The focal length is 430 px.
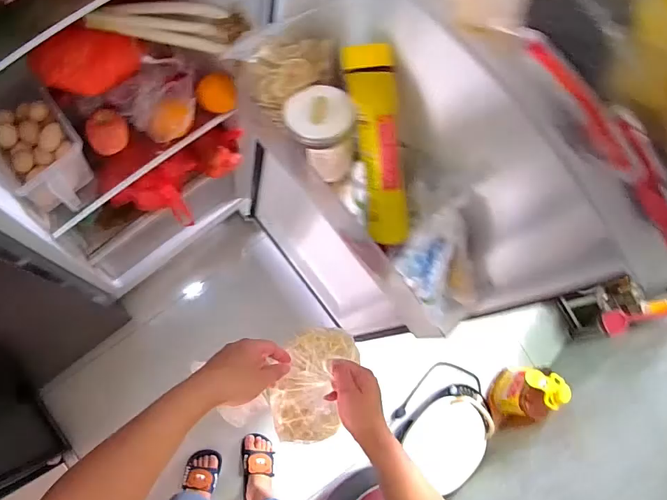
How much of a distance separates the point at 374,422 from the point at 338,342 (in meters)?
0.20

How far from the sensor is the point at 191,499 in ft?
2.39

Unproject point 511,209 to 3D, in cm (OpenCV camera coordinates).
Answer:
(19.7, -4.2, 44.2)

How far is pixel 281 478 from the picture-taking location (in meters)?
2.11

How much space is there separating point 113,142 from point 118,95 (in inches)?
3.79

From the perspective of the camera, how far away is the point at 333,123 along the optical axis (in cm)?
48.6

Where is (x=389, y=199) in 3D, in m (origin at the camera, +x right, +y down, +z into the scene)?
(0.063, -0.055, 0.473)

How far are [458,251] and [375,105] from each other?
18.6cm

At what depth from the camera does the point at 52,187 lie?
1.865 ft

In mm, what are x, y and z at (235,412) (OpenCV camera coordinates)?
(-156, 275, 674)

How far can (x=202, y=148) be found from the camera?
0.88 metres

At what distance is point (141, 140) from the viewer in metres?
0.81

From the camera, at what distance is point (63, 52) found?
0.56 meters

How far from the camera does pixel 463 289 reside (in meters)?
0.50

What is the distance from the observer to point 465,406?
130.2cm
